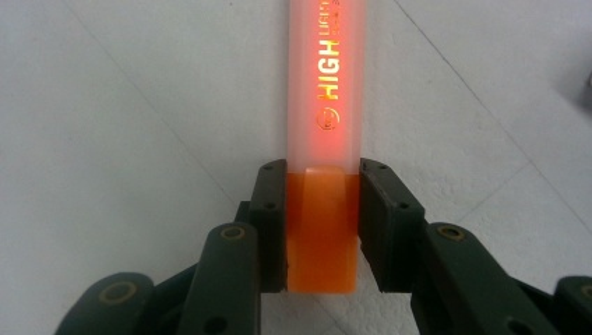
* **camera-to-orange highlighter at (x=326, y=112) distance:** 81 millimetres
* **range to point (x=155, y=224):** 112 millimetres
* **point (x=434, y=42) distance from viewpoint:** 108 millimetres
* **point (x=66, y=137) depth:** 111 millimetres
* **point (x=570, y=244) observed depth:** 110 millimetres
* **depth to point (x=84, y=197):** 112 millimetres
